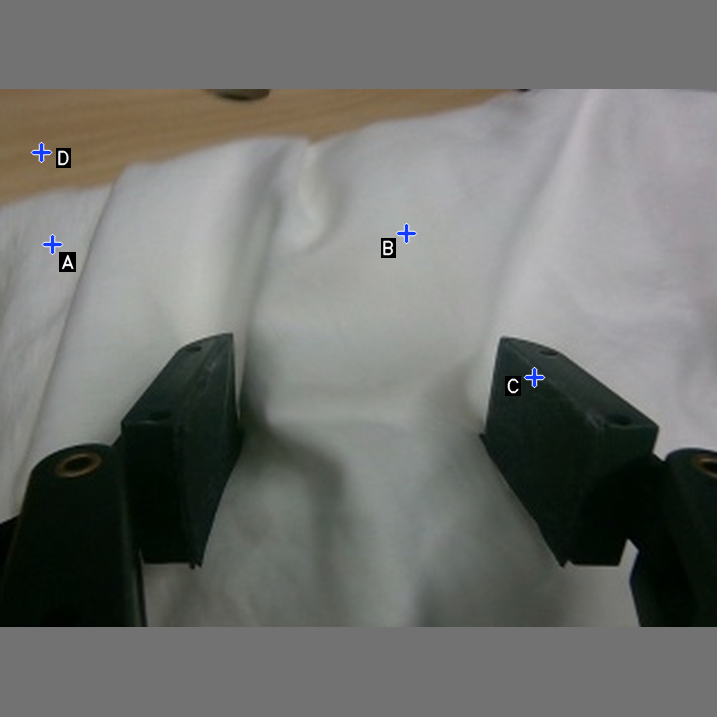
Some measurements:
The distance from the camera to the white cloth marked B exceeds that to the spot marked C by 1 inch.
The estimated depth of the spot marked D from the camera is 10 inches.
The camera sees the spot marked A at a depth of 5 inches.
